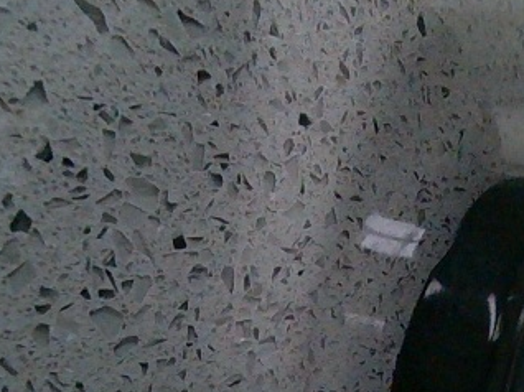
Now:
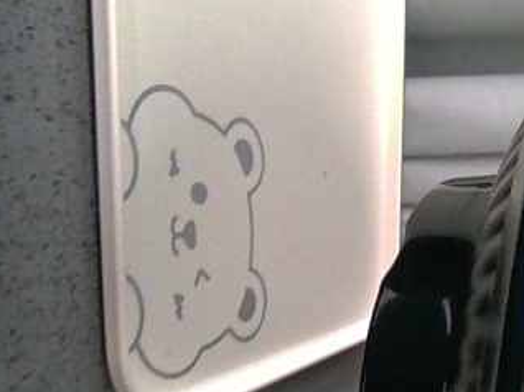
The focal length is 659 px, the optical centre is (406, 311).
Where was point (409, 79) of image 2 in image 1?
out of view
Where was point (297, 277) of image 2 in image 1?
out of view
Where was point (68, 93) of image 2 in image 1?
out of view
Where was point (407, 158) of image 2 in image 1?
out of view
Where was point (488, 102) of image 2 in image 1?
out of view
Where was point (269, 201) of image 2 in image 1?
out of view
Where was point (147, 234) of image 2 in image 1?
out of view
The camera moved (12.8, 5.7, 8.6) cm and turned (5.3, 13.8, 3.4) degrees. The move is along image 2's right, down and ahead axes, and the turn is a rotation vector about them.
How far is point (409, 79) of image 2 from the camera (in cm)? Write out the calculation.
In image 1: out of view, so can't triangulate
Estimated depth ~ 52.6 cm
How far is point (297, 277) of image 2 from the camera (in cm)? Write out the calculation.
In image 1: out of view, so can't triangulate
Estimated depth ~ 36.5 cm
